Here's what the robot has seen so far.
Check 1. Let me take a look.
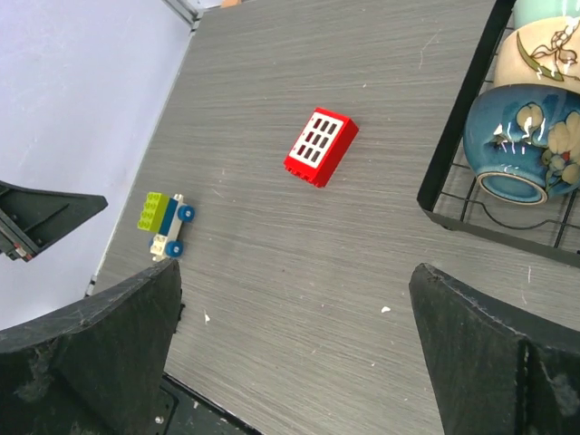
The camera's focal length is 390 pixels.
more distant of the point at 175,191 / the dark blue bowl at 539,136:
the point at 175,191
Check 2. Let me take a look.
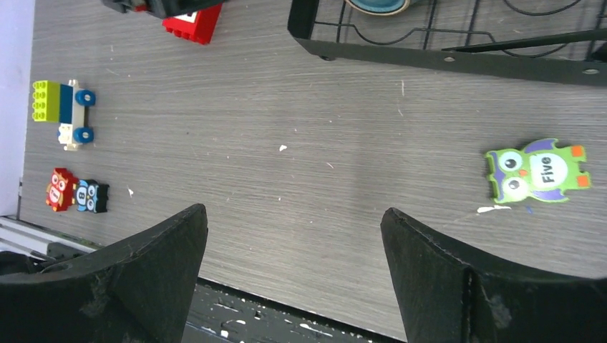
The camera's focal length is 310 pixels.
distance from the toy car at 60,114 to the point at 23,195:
10 in
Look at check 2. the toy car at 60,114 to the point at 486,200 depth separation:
8 in
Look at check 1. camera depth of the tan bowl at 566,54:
12 in
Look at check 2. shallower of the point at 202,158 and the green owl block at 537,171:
the green owl block at 537,171
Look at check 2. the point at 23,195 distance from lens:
25 in
